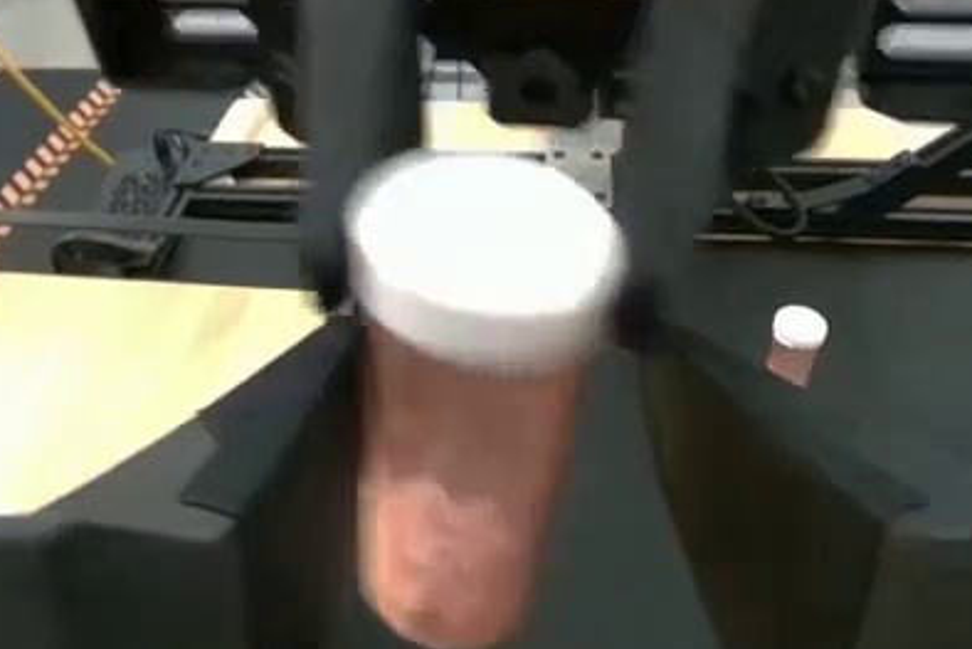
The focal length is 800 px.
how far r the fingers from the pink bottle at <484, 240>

2.8 cm

